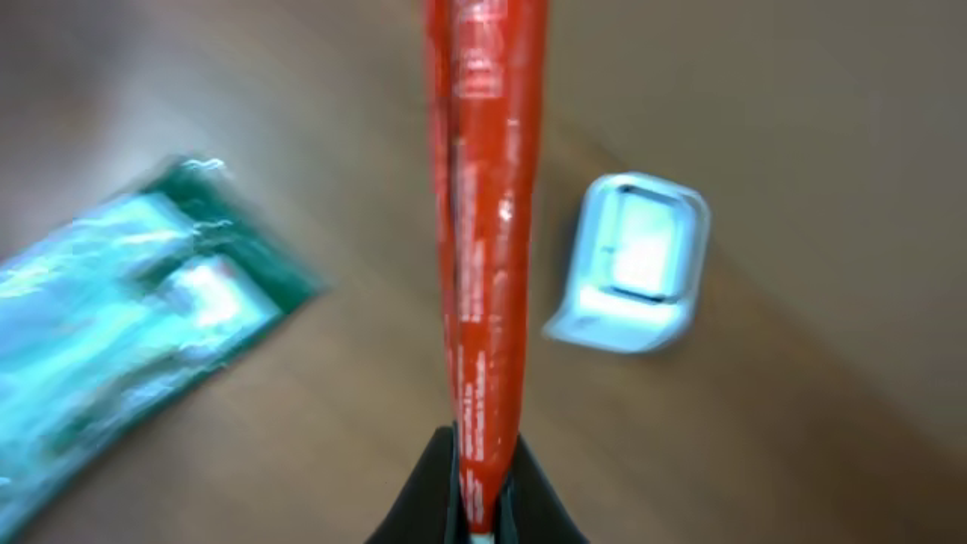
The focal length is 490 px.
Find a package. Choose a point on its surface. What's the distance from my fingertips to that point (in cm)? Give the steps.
Where the fingertips would meet: at (477, 451), depth ≈ 9.5 cm
Package: at (148, 292), depth ≈ 31.8 cm
Forward = object depth - fingertip depth = 31.8 - 9.5 = 22.3 cm
Right of the fingertips ≈ -21.6 cm
Down from the fingertips ≈ -2.1 cm
Total distance = √(forward² + right² + down²) = √(22.3² + (-21.6)² + (-2.1)²) = 31.1 cm
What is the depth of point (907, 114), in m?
0.384
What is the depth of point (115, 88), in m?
0.371
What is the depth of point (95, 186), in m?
0.343
